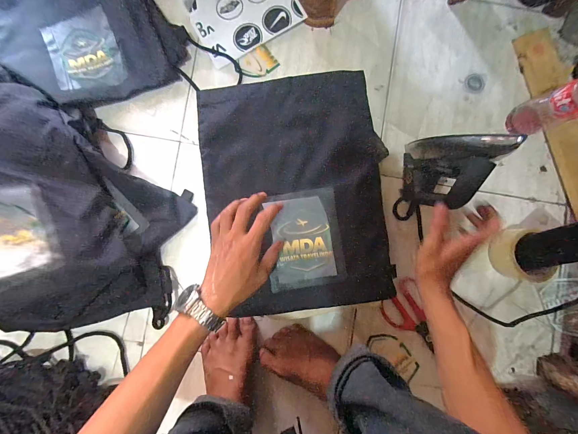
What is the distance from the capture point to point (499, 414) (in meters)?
0.298

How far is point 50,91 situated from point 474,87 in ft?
2.573

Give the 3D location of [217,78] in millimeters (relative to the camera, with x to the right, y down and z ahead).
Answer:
(-141, -272, 517)

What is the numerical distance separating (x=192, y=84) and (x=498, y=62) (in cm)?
59.9

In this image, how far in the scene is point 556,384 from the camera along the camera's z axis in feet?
1.479

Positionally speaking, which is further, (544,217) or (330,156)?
(544,217)

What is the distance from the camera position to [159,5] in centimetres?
49.8

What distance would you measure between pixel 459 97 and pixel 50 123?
0.743 metres

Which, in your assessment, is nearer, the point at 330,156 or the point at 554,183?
the point at 330,156

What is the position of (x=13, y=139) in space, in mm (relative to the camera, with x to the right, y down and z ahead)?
(-428, -121, 407)

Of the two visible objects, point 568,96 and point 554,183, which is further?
point 554,183

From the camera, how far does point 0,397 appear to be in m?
0.425

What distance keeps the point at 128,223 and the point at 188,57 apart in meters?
0.337

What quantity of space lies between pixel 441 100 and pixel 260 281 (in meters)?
0.490

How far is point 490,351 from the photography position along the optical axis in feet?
1.640

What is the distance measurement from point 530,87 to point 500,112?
0.237 feet

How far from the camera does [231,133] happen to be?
0.429m

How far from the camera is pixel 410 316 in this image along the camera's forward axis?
19.70 inches

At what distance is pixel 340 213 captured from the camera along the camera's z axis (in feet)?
1.400

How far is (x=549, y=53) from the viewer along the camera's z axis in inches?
19.46

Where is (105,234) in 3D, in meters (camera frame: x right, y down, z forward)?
(-0.317, 0.030, 0.455)
